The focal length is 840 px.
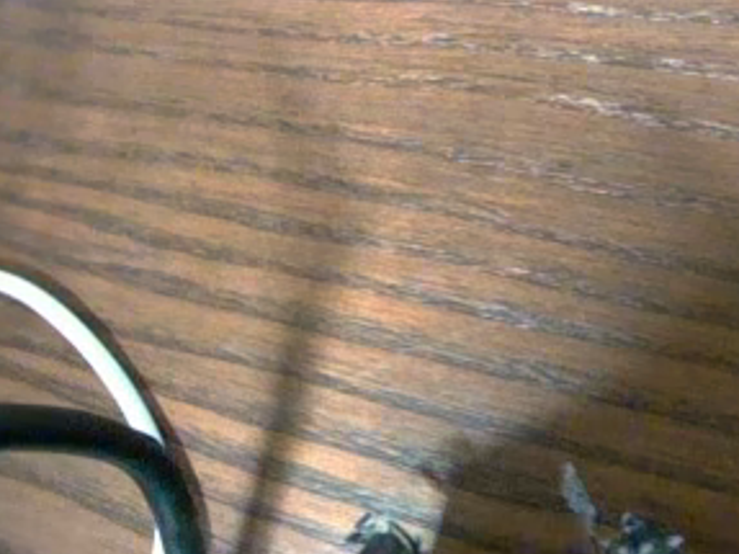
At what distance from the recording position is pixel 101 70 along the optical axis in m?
0.138

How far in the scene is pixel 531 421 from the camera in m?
0.102

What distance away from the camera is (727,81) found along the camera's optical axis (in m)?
0.098

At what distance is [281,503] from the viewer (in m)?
0.114

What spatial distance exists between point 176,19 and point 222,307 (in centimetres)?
4.5

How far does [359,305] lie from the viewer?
0.114 m

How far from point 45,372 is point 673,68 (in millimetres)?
101

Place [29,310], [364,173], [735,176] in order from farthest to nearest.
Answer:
1. [29,310]
2. [364,173]
3. [735,176]

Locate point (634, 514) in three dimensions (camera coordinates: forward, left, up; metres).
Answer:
(0.095, -0.031, -0.028)

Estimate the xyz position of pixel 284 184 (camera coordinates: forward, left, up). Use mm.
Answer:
(121, 11, 13)

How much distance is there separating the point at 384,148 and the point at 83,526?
0.070 meters

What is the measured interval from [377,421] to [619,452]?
32 mm

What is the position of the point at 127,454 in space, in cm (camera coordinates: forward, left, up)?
(10.8, 2.9, -2.2)

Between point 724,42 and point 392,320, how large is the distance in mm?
55

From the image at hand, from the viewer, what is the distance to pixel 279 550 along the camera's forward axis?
113mm

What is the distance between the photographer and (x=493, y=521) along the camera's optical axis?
0.335 feet

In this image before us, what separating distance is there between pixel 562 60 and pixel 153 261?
6.5cm

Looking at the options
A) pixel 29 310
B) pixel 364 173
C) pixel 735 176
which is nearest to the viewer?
pixel 735 176

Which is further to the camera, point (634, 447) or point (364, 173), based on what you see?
point (364, 173)

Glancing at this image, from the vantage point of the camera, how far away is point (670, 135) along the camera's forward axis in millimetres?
100

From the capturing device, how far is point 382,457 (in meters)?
0.109

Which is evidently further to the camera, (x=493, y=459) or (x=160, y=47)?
(x=160, y=47)
